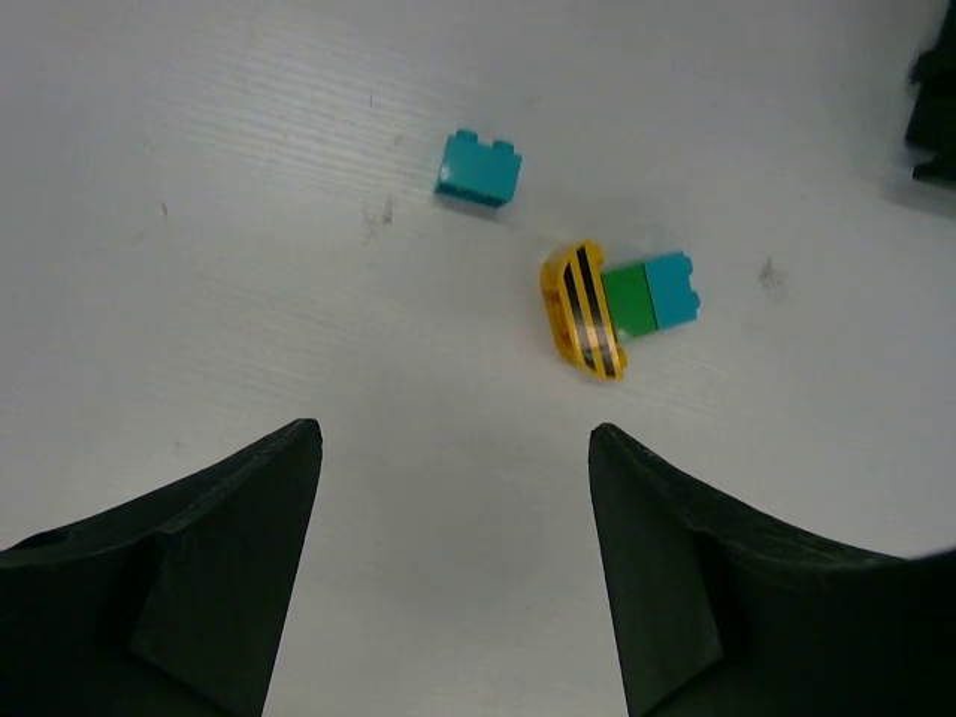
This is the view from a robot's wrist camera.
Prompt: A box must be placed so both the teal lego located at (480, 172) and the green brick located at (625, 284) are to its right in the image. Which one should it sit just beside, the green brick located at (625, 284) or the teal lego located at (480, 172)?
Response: the teal lego

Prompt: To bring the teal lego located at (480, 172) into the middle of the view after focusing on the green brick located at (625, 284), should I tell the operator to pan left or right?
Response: left

